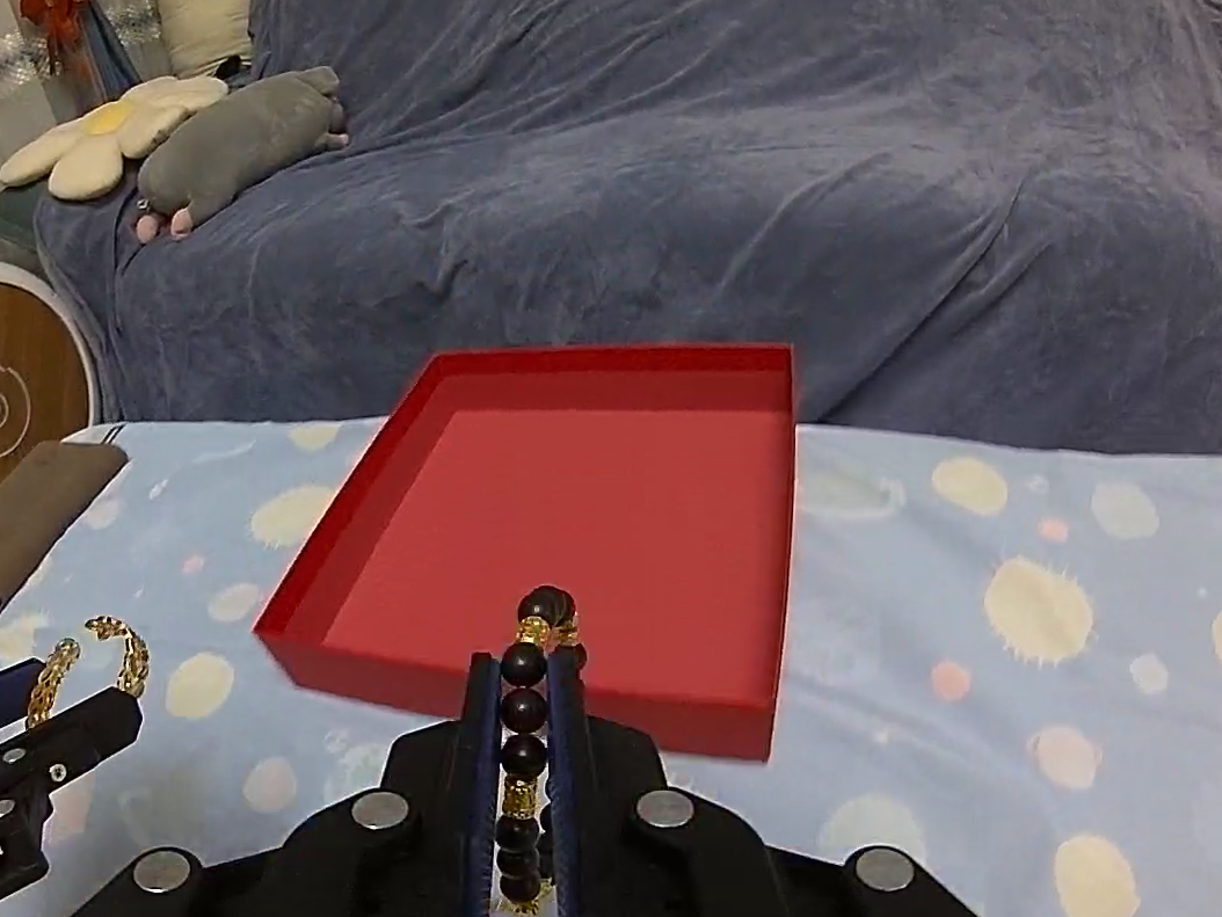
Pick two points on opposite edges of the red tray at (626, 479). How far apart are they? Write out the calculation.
True size ≈ 24.9 cm
Edges: (329, 509), (790, 555)
Apparent size = sqrt((790 - 329)^2 + (555 - 509)^2) = 463 px
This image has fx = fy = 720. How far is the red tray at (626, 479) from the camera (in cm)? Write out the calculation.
Distance = focal length * true size / apparent size = 720 * 24.9 / 463 = 38.7 cm
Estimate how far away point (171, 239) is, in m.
1.09
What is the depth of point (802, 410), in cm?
79.2
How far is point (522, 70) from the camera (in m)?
1.08
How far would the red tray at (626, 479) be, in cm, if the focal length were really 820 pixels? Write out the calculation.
Distance = focal length * true size / apparent size = 820 * 24.9 / 463 = 44.1 cm
